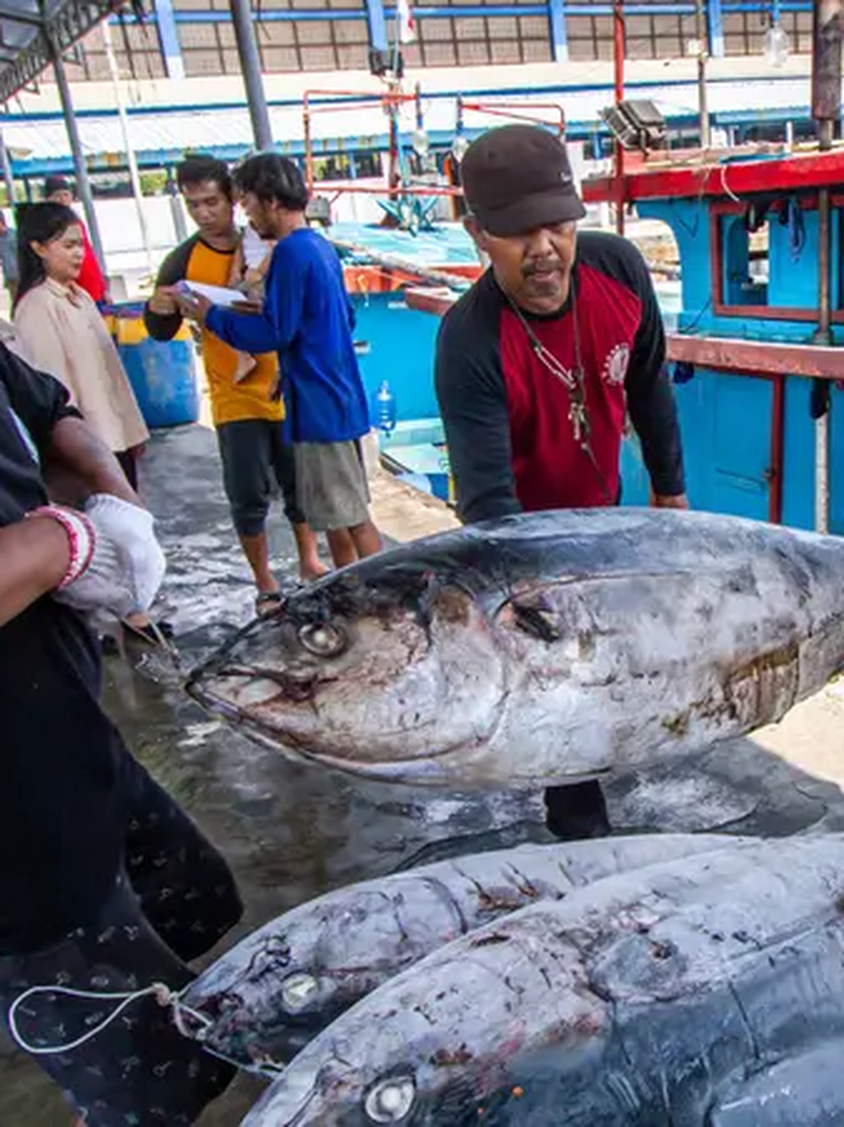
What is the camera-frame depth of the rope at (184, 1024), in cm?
150.6
